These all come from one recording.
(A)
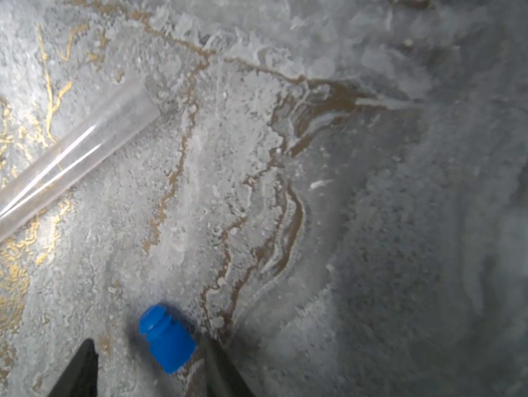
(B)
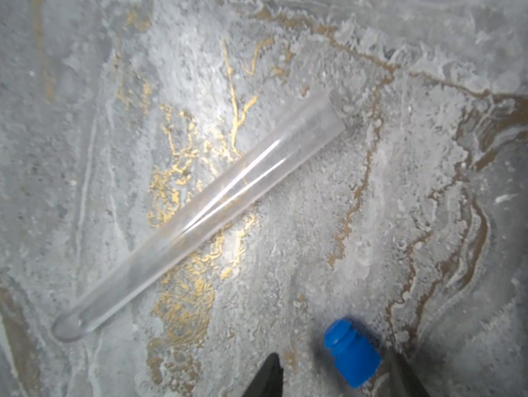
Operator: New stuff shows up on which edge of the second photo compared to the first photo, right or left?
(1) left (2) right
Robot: (1)
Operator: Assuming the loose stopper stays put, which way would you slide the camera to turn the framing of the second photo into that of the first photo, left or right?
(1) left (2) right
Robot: (2)
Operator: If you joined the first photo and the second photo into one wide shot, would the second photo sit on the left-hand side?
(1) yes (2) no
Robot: (1)
